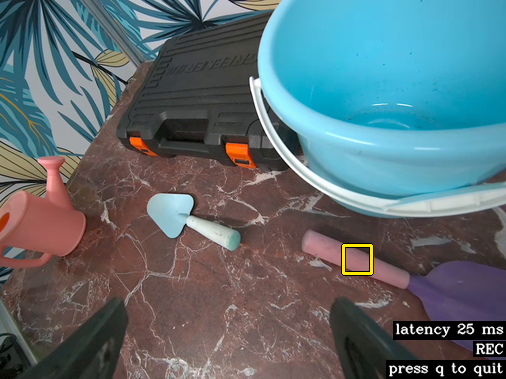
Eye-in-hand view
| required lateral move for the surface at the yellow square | right |
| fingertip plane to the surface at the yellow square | 0.110 m |
